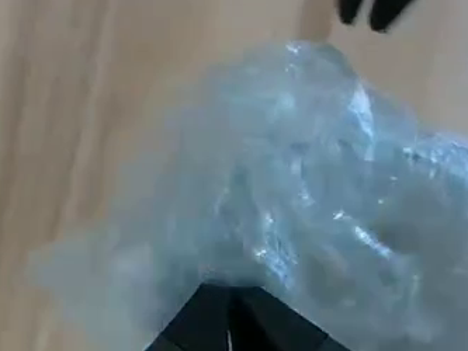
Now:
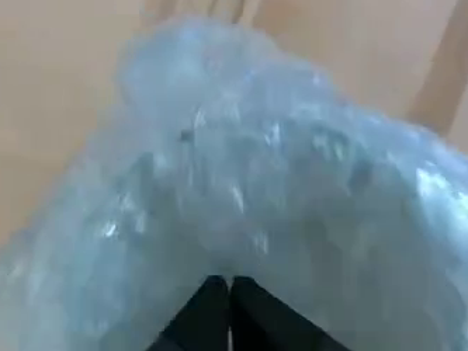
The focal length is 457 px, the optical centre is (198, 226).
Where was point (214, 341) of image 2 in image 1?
on the gripper
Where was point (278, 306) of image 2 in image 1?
on the gripper
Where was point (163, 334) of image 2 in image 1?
on the gripper
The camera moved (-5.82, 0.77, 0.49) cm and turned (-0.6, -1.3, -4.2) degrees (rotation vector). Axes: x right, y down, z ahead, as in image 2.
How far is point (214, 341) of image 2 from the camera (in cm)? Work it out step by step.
Same point in image 1: it moves with the camera, so can't triangulate
Depth by eye ≈ 7.2 cm
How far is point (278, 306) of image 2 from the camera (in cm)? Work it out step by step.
Same point in image 1: it moves with the camera, so can't triangulate
Depth by eye ≈ 8.7 cm
